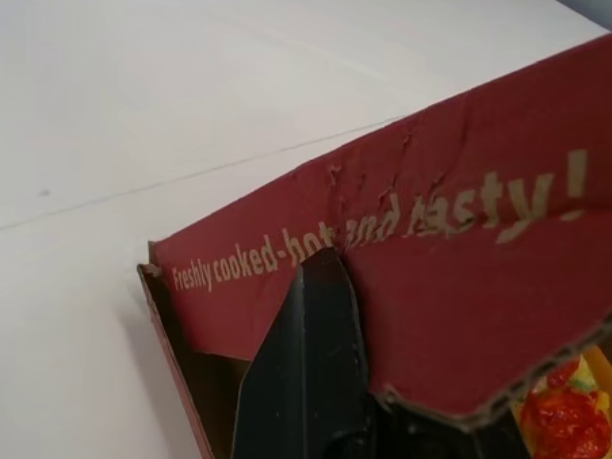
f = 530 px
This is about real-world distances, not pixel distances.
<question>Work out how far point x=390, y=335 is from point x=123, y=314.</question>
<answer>200 mm.</answer>
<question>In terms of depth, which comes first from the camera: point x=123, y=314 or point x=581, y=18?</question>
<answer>Point x=123, y=314.</answer>
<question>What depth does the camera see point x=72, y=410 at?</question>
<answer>211 mm.</answer>
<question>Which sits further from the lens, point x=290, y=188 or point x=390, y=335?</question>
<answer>Point x=290, y=188.</answer>
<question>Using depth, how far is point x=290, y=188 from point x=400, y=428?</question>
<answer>64 mm.</answer>
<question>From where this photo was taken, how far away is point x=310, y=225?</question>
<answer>109 mm.</answer>
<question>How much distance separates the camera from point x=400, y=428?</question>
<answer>62 mm.</answer>
